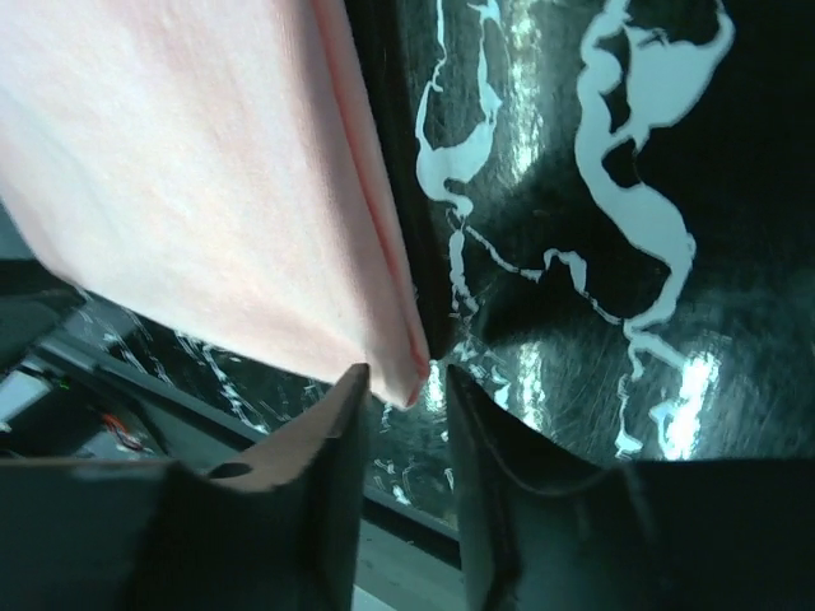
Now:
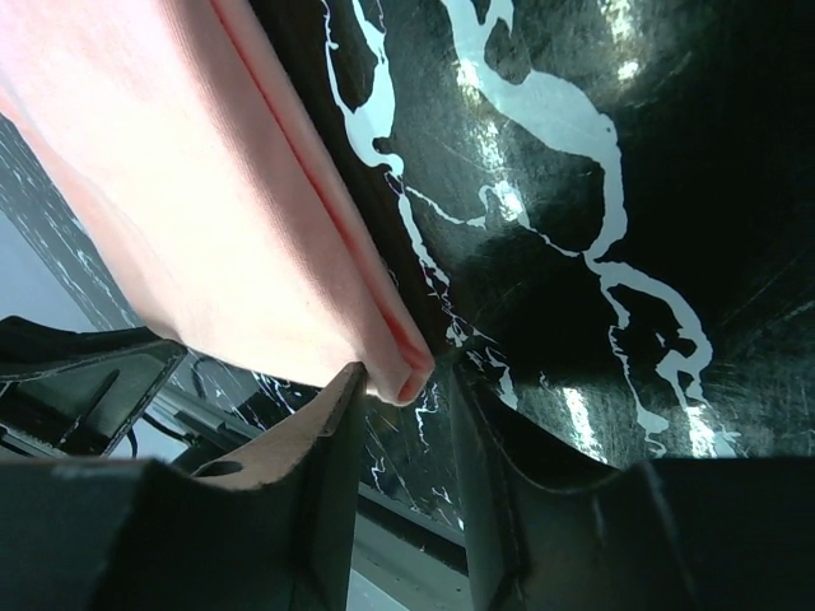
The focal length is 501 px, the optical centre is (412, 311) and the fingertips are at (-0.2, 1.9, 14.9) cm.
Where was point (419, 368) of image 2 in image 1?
[422, 374]
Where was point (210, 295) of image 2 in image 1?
[175, 263]
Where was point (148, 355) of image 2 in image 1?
[40, 304]
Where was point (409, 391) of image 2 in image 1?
[414, 396]
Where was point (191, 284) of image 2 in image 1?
[147, 245]
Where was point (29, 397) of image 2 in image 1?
out of view
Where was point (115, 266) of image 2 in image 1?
[14, 195]
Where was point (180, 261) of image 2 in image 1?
[143, 222]
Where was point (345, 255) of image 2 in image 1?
[387, 276]
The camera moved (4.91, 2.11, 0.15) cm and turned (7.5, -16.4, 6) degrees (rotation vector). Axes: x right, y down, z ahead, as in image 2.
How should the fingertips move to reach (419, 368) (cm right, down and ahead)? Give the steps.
Match in image 1: (422, 374)
Lens distortion: small
Without the rotation = (422, 374) rotated by (-7.5, 16.4, -6) degrees = (583, 438)
Parallax in x = 583 - 419 = 164 px
Pixels from centre = 583 - 412 = 171 px
Depth = (focal length * move right - pixels from centre * move ahead) / parallax = (501 * 4.91 - 171 * 0.15) / 164 = (2459.91 - 25.65) / 164 = 2434.26 / 164 = 14.8 cm
Right of the camera = (x - centre x) * depth / focal length = (419 - 412) * 14.8 / 501 = 0.2 cm
Down from the camera = (y - centre y) * depth / focal length = (368 - 311) * 14.8 / 501 = 1.7 cm
Offset = (right, down, depth) - fingertips = (0.2, 1.7, 14.8) - (-0.2, 1.9, 14.9) = (0.4, -0.2, -0.1) cm
Between the fingers? yes
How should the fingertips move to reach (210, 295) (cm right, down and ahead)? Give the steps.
Match in image 1: (175, 263)
Lens distortion: small
Without the rotation = (175, 263) rotated by (-7.5, 16.4, -6) degrees = (333, 346)
Parallax in x = 333 - 210 = 123 px
Pixels from centre = 333 - 412 = -79 px
Depth = (focal length * move right - pixels from centre * move ahead) / parallax = (501 * 4.91 - (-79) * 0.15) / 123 = (2459.91 - (-11.85)) / 123 = 2471.76 / 123 = 20.1 cm
Right of the camera = (x - centre x) * depth / focal length = (210 - 412) * 20.1 / 501 = -8.1 cm
Down from the camera = (y - centre y) * depth / focal length = (295 - 311) * 20.1 / 501 = -0.6 cm
Offset = (right, down, depth) - fingertips = (-8.1, -0.6, 20.1) - (-0.2, 1.9, 14.9) = (-7.9, -2.5, 5.2) cm
Between the fingers? no
